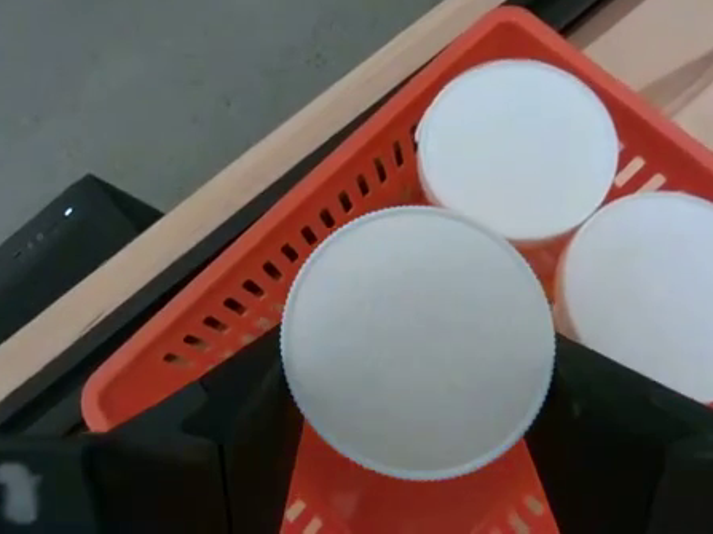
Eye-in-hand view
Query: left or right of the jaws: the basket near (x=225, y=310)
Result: left
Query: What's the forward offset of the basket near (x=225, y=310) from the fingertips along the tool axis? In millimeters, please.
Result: 24
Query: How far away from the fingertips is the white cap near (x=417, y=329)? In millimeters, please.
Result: 29
